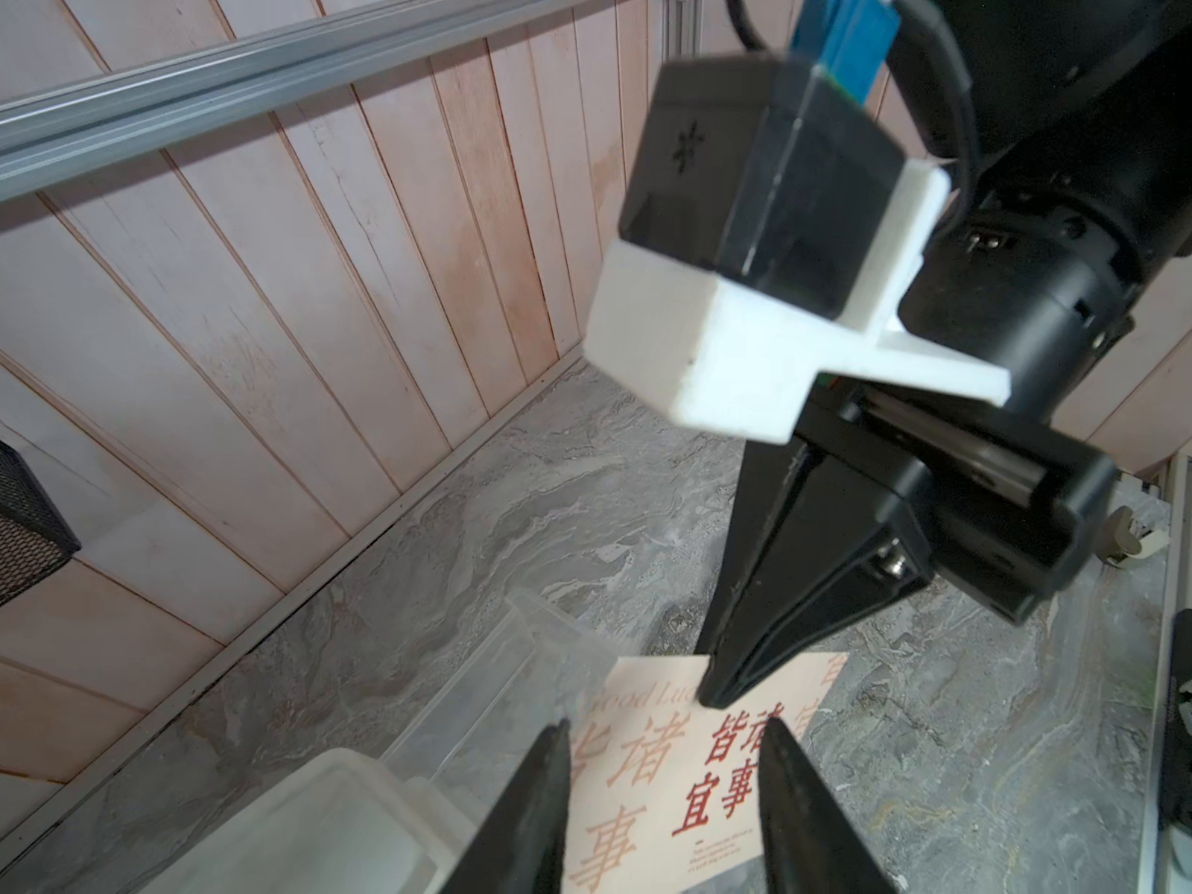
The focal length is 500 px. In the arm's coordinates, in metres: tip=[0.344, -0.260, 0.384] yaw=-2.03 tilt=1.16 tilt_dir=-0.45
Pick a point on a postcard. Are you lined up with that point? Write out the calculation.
Postcard: pixel (650, 781)
Where the gripper would land if it went straight down: (668, 786)
Offset right in the image ≈ -0.005 m
Offset up in the image ≈ 0.001 m
Image right, in the arm's axes = (cos(yaw), sin(yaw)) = (cos(-2.03), sin(-2.03)) = (-0.443, -0.896)
Image up, in the arm's axes = (-sin(yaw), cos(yaw)) = (0.896, -0.443)
Move = offset right × image right + offset up × image up = -0.005 × (-0.443, -0.896) + 0.001 × (0.896, -0.443) = (0.003, 0.004) m
New position = tip + move = (0.344, -0.260) + (0.003, 0.004) = (0.347, -0.256) m
Length of the move = √(0.003² + 0.004²) = 0.005 m
Lined up (within 0.02 m)? 0.005 < 0.02, so yes
